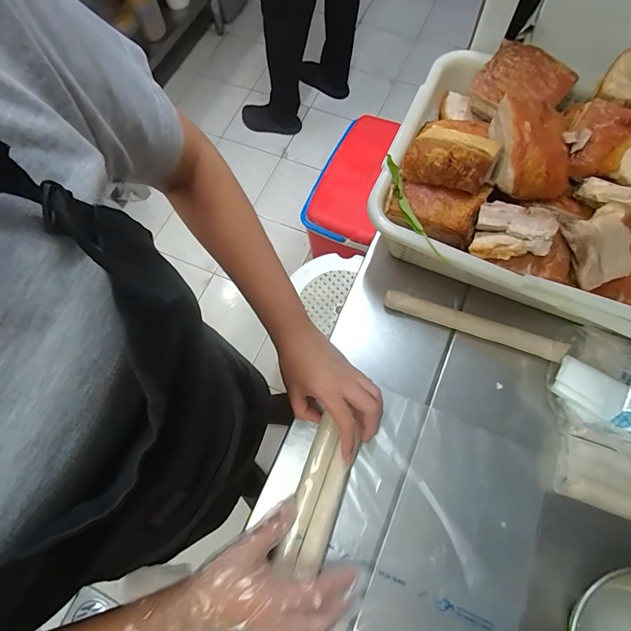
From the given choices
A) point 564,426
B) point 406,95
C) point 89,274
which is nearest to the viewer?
point 89,274

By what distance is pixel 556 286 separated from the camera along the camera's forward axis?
37.3cm

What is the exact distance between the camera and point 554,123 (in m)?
0.403

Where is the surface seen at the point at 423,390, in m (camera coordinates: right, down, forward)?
(0.134, 0.093, 0.459)

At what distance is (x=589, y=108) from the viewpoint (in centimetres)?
39.8

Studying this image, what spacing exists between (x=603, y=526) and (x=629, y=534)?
23mm

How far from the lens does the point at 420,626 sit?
38.4 cm

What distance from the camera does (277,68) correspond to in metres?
1.486

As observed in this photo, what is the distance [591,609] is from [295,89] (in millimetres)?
1801

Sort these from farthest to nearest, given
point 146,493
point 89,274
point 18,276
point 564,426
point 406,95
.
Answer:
point 406,95, point 564,426, point 146,493, point 89,274, point 18,276

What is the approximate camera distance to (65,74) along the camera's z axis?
0.663 ft

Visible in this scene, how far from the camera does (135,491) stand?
291mm

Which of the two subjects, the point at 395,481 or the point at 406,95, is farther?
the point at 406,95

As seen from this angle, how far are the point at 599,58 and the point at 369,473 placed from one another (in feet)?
2.029

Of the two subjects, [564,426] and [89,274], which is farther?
[564,426]

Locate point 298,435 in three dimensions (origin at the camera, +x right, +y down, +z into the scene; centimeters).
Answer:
(-2.1, 14.5, 44.8)

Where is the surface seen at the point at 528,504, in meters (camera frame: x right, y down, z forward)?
(0.239, 0.212, 0.414)

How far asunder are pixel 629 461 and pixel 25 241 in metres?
0.565

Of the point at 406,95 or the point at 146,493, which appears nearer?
the point at 146,493

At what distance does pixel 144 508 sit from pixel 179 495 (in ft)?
0.090

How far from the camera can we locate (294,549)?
0.387 meters

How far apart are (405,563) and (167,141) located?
47.1 cm

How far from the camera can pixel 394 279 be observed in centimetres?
51.8
